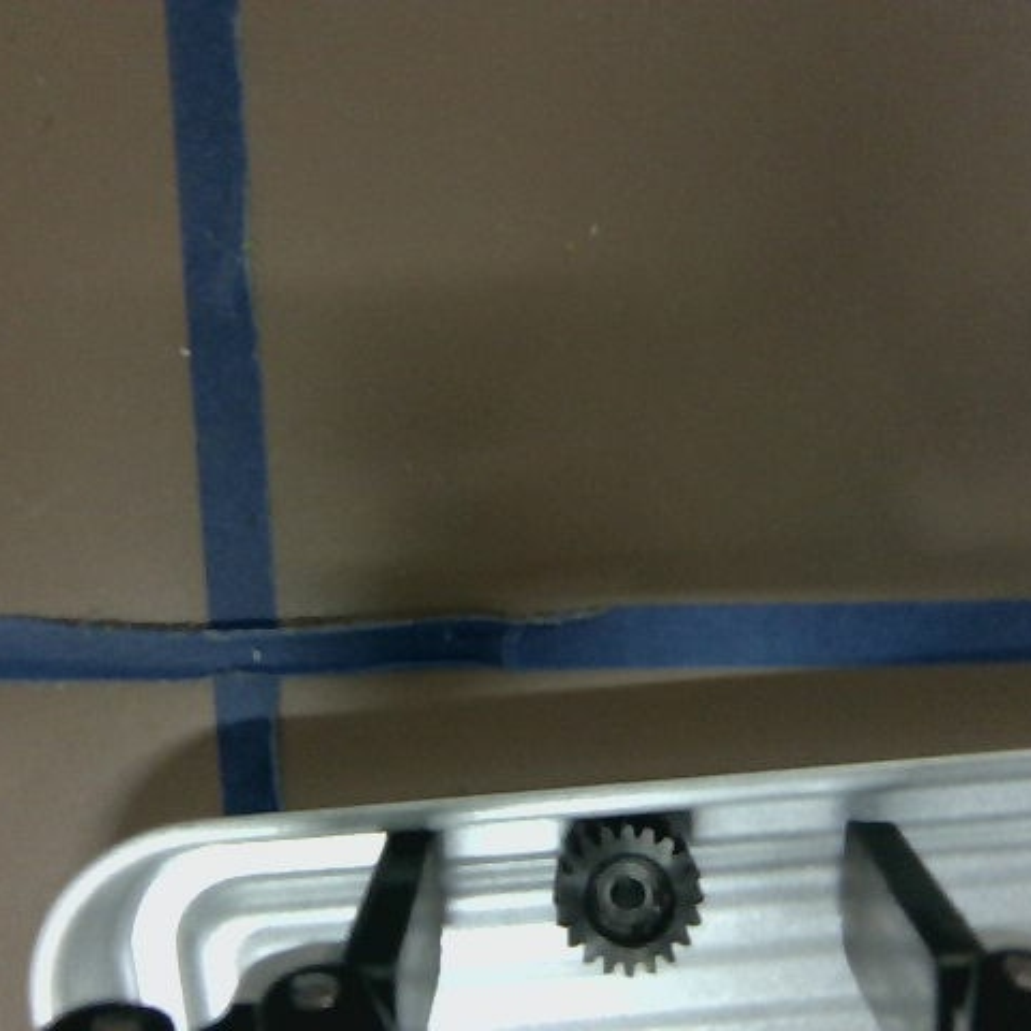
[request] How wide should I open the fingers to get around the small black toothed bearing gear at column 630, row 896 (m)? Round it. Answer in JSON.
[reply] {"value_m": 0.02}
